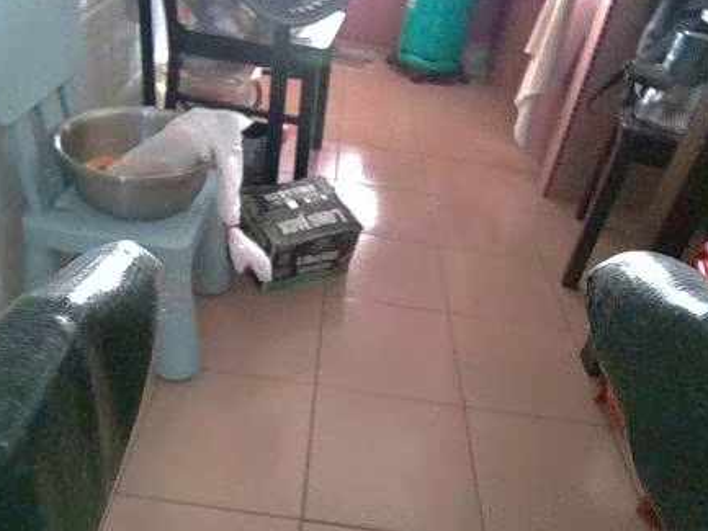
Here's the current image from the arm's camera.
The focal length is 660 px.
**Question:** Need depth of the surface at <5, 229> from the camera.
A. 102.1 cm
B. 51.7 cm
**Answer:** A

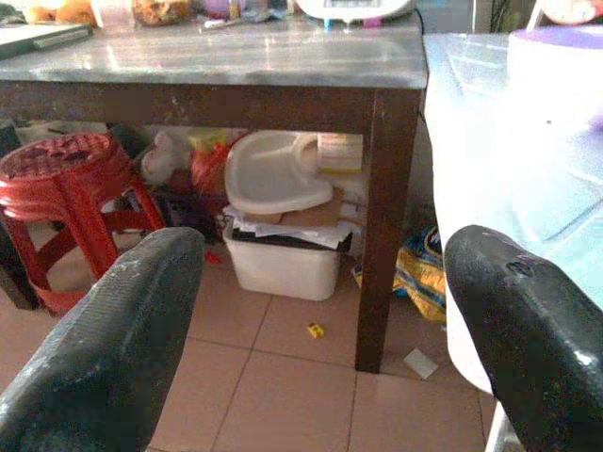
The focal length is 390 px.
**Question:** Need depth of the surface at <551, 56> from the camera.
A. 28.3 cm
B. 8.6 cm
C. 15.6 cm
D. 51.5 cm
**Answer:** A

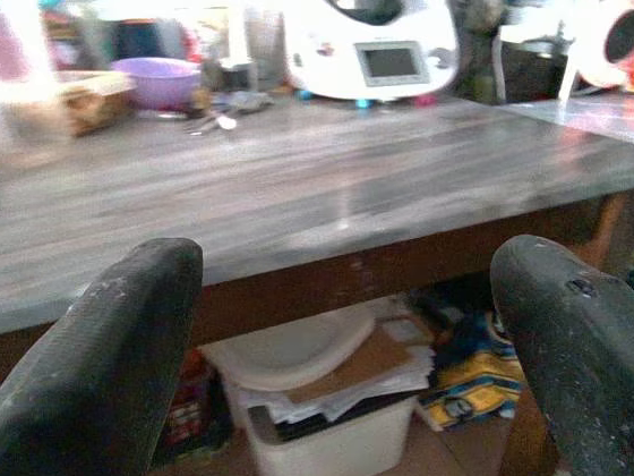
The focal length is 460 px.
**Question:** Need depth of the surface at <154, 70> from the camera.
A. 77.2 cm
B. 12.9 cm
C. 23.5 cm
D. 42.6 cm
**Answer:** A

